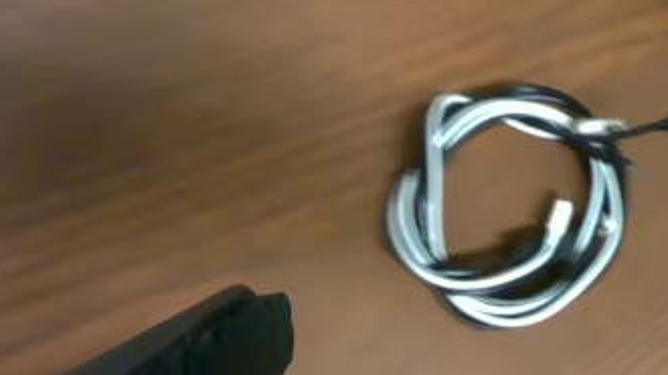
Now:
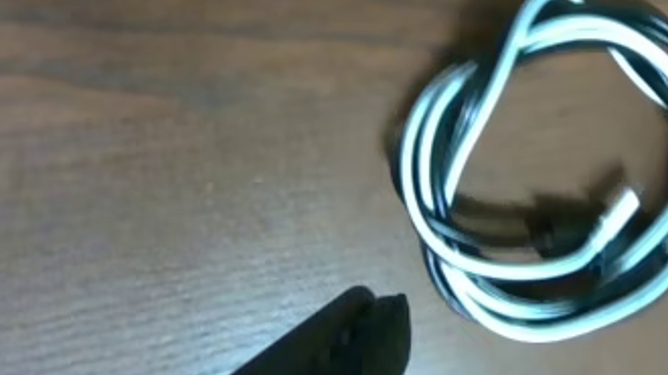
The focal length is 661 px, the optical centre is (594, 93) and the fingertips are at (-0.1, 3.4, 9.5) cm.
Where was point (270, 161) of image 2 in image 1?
[315, 287]
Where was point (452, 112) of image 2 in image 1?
[413, 204]
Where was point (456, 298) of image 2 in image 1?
[472, 317]
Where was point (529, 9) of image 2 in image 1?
[433, 118]
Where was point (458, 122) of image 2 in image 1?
[420, 208]
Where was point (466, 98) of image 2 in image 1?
[418, 192]
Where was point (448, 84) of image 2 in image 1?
[401, 188]
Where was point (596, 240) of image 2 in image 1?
[549, 239]
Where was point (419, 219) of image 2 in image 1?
[422, 273]
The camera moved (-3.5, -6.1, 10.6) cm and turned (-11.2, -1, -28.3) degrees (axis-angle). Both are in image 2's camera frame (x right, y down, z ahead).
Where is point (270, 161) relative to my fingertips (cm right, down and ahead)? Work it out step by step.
Match in image 1: (315, 287)
Lens distortion: small
Corrected for the turn = (315, 287) rotated by (11.2, 1, 28.3) degrees = (306, 10)
Shift in y = 10 - 161 = -151 px
Pixels from centre = 10 - 93 = -83 px
Depth = (focal length * move down - pixels from centre * move ahead) / shift = (661 * (-6.1) - (-83) * 10.6) / (-151) = (-4032.1 - (-879.8)) / (-151) = -3152.3 / (-151) = 20.9 cm
Right of the camera = (x - centre x) * depth / focal length = (270 - 594) * 20.9 / 661 = -10.2 cm
Down from the camera = (y - centre y) * depth / focal length = (161 - 93) * 20.9 / 661 = 2.2 cm
From the fingertips = (right, down, depth) - fingertips = (-10.2, 2.2, 20.9) - (-0.1, 3.4, 9.5) = (-10.1, -1.2, 11.4) cm
Between the fingers? no
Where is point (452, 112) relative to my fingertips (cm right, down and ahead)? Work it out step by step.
Match in image 1: (413, 204)
Lens distortion: small
Corrected for the turn = (413, 204) rotated by (11.2, 1, 28.3) degrees = (425, -17)
Shift in y = -17 - 112 = -129 px
Pixels from centre = -17 - 93 = -110 px
Depth = (focal length * move down - pixels from centre * move ahead) / shift = (661 * (-6.1) - (-110) * 10.6) / (-129) = (-4032.1 - (-1166)) / (-129) = -2866.1 / (-129) = 22.2 cm
Right of the camera = (x - centre x) * depth / focal length = (452 - 594) * 22.2 / 661 = -4.8 cm
Down from the camera = (y - centre y) * depth / focal length = (112 - 93) * 22.2 / 661 = 0.6 cm
From the fingertips = (right, down, depth) - fingertips = (-4.8, 0.6, 22.2) - (-0.1, 3.4, 9.5) = (-4.7, -2.8, 12.7) cm
Between the fingers? no
